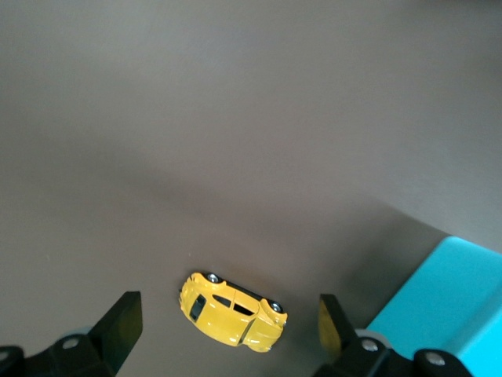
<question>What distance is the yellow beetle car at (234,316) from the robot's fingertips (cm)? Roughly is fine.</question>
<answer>12 cm.</answer>
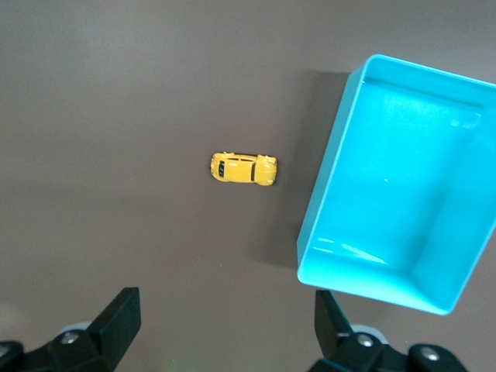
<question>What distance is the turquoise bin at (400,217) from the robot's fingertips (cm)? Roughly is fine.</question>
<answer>44 cm.</answer>
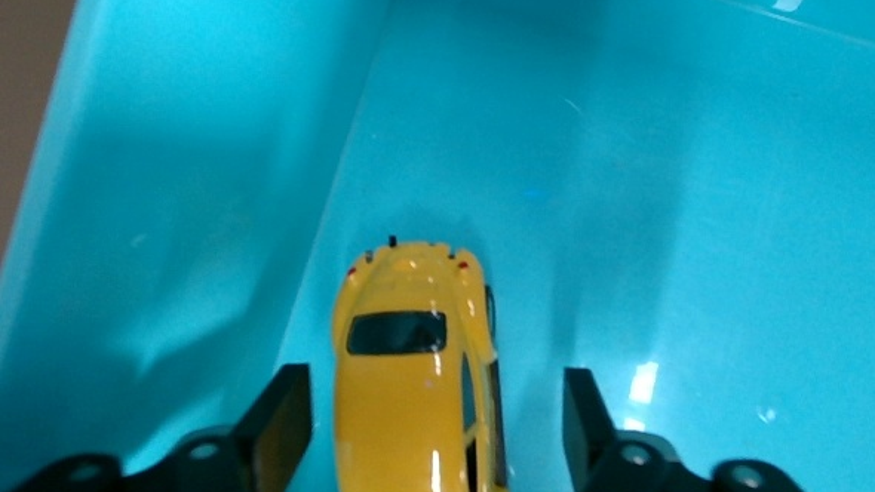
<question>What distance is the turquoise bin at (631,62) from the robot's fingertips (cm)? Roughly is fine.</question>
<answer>11 cm.</answer>
